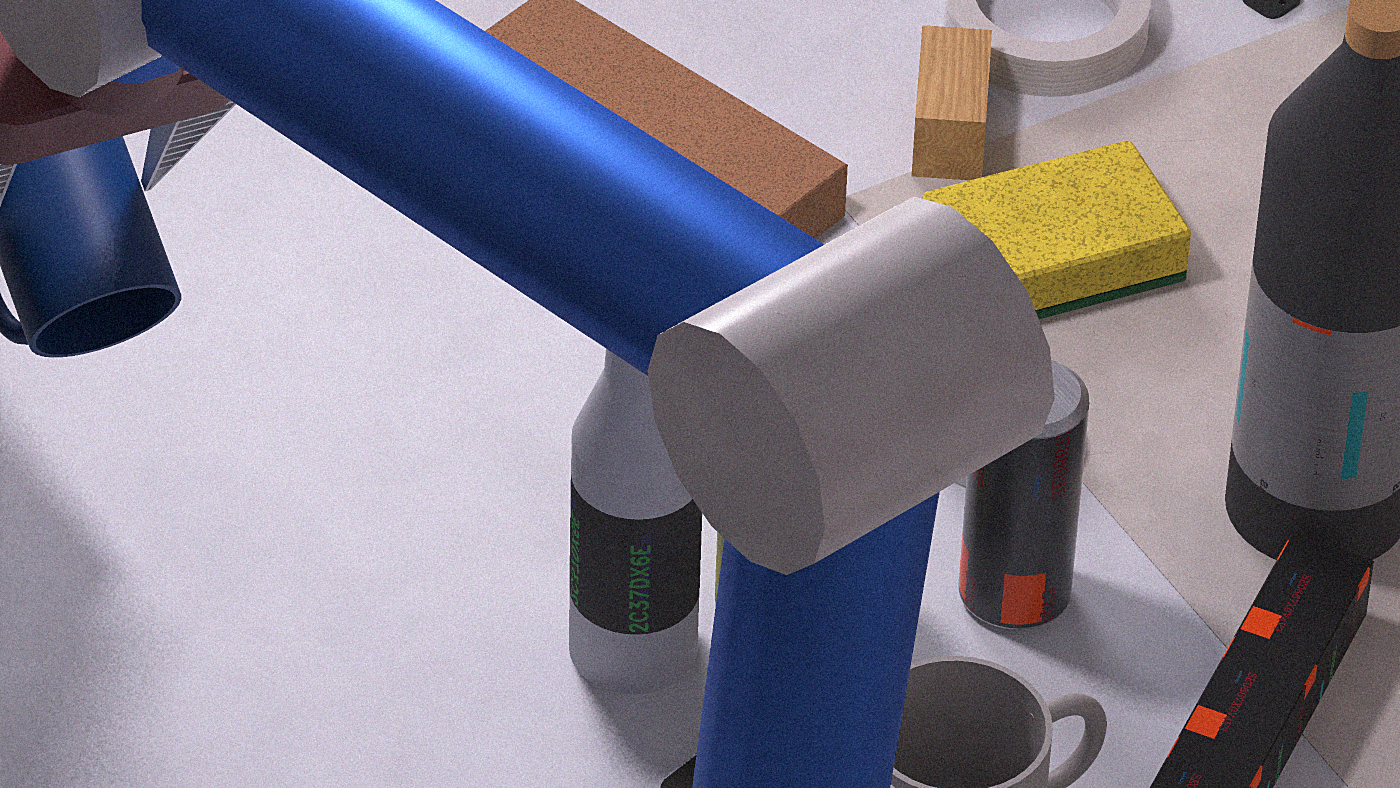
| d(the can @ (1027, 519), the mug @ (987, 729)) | 0.4 ft |
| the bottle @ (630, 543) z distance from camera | 9.2 ft |
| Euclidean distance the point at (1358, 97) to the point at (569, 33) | 1.7 ft |
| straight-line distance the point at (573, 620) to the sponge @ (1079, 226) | 1.2 ft |
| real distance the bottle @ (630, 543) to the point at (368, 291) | 1.0 ft |
